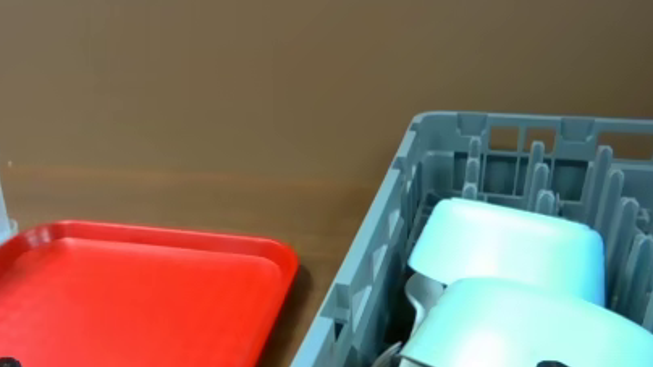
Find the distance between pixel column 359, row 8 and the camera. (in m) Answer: 0.563 m
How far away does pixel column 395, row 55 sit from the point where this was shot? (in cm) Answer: 57.6 cm
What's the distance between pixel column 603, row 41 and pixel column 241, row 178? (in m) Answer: 0.420 m
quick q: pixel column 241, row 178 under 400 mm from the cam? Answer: No
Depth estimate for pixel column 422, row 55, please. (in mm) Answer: 571 mm
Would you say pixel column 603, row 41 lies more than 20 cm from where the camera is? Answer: Yes
